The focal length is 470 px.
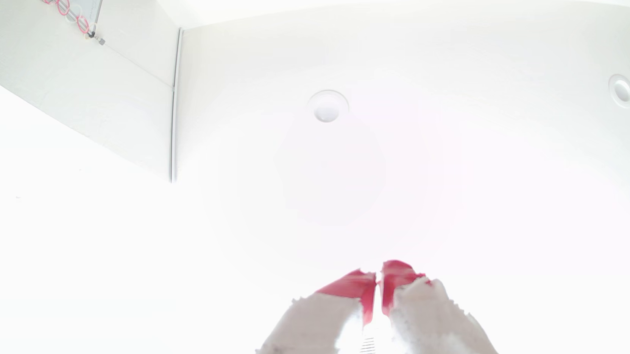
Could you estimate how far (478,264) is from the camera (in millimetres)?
764

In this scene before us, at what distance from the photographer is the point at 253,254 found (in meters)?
0.852

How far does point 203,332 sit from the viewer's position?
2.747ft

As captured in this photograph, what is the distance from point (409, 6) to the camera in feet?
2.949

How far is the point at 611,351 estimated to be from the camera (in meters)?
0.656

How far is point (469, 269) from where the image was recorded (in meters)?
0.766

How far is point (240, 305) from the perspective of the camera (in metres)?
0.837

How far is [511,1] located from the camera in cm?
85.5
